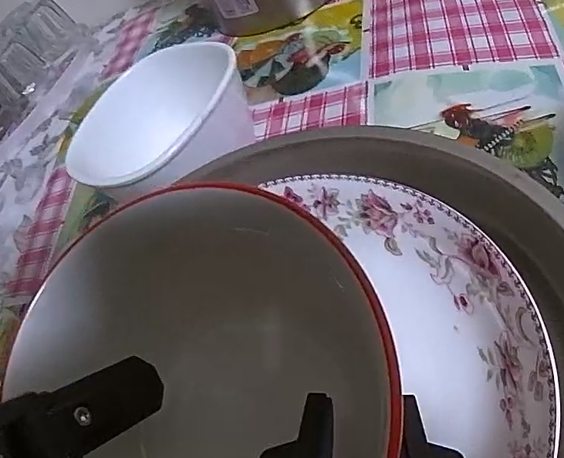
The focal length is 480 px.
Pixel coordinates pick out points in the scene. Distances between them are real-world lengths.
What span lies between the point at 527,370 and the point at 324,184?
10.2 centimetres

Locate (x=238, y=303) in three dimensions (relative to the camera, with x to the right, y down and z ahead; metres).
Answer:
(-0.014, 0.023, 0.148)

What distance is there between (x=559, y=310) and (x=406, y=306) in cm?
5.8

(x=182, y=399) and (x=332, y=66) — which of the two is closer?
(x=182, y=399)

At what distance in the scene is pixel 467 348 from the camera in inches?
5.70

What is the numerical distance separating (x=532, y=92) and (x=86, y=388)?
0.258m

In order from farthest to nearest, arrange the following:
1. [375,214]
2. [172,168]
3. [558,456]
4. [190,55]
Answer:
[190,55], [172,168], [375,214], [558,456]

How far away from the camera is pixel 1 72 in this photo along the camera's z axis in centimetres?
45.9

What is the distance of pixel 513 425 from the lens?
11.8cm

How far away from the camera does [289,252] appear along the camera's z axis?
0.124 meters

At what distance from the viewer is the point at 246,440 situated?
0.469 ft

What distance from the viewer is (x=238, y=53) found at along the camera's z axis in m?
0.374

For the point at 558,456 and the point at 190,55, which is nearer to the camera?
the point at 558,456

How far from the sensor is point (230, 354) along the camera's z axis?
15.5 cm

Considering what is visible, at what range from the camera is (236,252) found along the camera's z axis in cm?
13.6

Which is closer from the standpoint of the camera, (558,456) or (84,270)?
(558,456)

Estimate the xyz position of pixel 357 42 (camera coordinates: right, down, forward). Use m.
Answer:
(0.050, -0.134, 0.319)

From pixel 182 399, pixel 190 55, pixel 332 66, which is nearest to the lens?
pixel 182 399

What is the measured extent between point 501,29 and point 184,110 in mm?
219

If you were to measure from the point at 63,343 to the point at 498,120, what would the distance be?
0.753 ft

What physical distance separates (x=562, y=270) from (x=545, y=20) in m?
0.226

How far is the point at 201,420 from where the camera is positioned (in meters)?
0.150

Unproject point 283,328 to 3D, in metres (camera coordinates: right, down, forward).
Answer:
(0.000, 0.031, 0.145)
